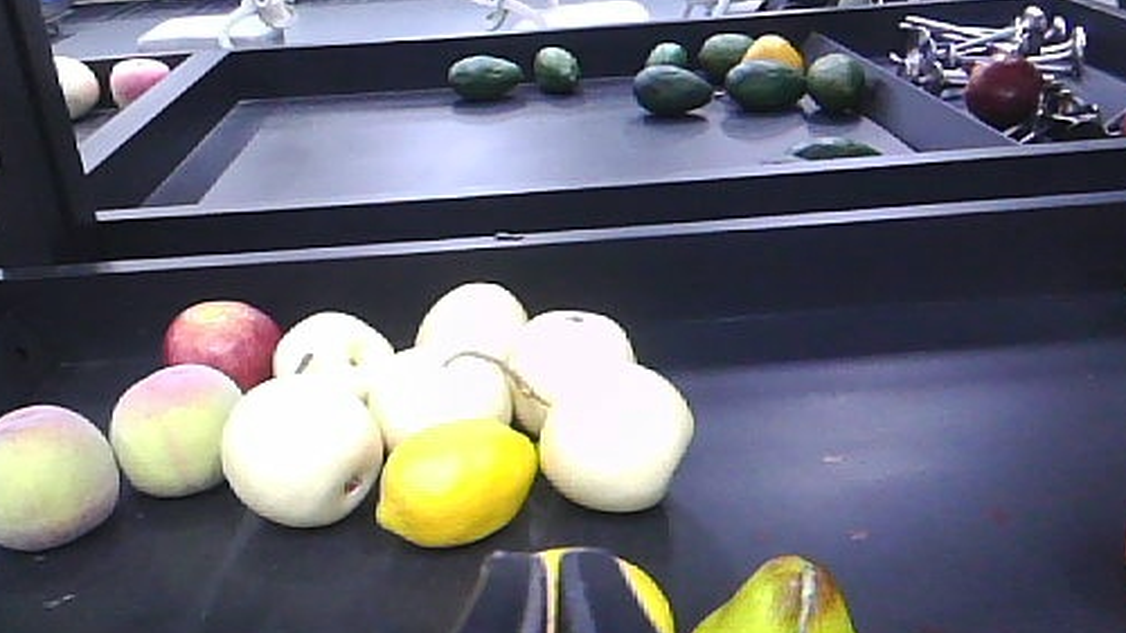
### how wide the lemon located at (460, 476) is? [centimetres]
7.9 centimeters

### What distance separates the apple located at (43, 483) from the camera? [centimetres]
60.3 centimeters

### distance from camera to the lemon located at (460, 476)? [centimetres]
57.8 centimeters

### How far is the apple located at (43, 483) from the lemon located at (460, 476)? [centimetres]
22.6 centimeters

